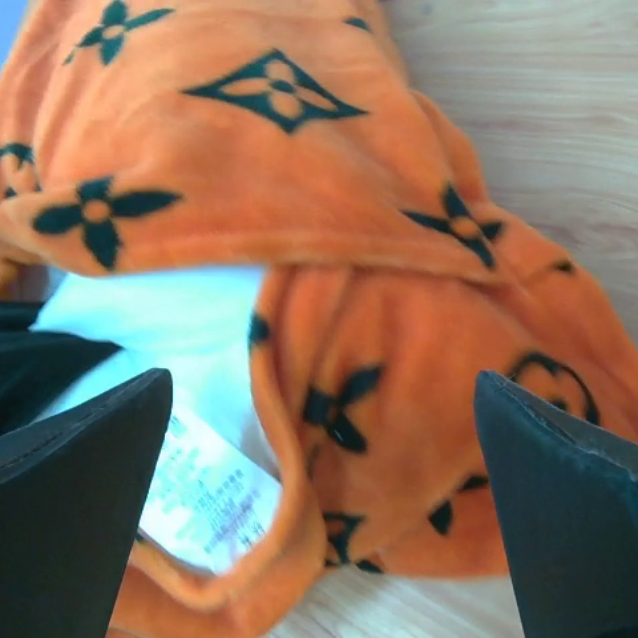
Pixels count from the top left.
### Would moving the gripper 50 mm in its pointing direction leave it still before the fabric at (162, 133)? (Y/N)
Y

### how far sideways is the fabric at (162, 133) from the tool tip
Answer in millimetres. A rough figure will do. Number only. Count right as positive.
-69

